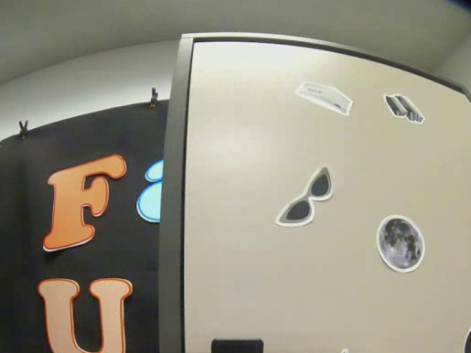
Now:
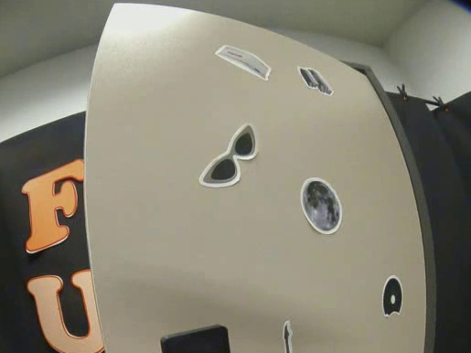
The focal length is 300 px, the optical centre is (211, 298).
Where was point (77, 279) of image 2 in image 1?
[96, 287]
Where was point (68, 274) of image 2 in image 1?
[86, 281]
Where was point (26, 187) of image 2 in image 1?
[53, 179]
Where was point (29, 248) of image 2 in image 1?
[47, 245]
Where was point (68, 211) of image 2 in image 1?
[96, 210]
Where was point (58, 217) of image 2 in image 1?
[84, 215]
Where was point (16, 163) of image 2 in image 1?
[47, 152]
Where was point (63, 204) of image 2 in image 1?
[92, 201]
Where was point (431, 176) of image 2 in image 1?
hidden
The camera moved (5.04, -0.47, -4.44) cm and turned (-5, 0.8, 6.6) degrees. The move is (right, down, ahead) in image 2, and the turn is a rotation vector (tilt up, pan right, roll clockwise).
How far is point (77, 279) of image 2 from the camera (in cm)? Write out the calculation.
Same point in image 1: (96, 287)
Lens distortion: too large to triangulate
Depth ≈ 76.1 cm
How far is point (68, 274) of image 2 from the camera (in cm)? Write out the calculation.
Same point in image 1: (86, 281)
Lens distortion: too large to triangulate
Depth ≈ 76.2 cm
